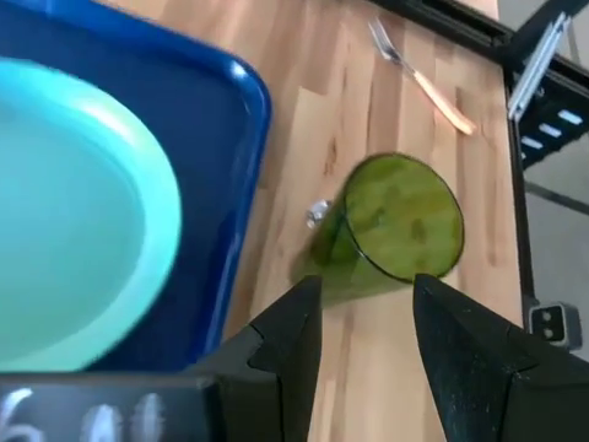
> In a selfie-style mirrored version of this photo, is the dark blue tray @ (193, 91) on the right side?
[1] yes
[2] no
[1] yes
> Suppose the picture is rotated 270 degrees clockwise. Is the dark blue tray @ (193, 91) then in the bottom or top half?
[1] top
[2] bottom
[2] bottom
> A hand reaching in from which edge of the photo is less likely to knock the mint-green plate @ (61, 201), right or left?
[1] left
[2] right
[2] right
